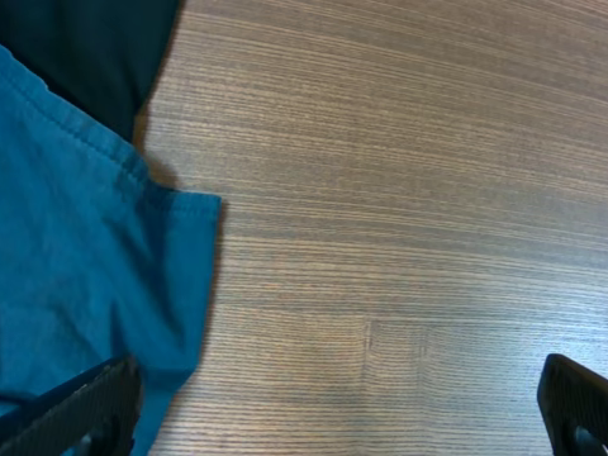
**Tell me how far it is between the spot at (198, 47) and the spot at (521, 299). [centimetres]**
The distance is about 26.7 cm.

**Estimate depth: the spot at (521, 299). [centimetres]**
It's about 26.5 cm away.

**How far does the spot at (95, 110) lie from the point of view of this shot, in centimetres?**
Roughly 23.8 cm from the viewpoint.

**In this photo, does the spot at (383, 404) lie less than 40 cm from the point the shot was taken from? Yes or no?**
Yes.

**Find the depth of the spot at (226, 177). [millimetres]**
Estimated at 252 mm.

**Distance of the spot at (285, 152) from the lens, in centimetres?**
I'd say 26.0 cm.

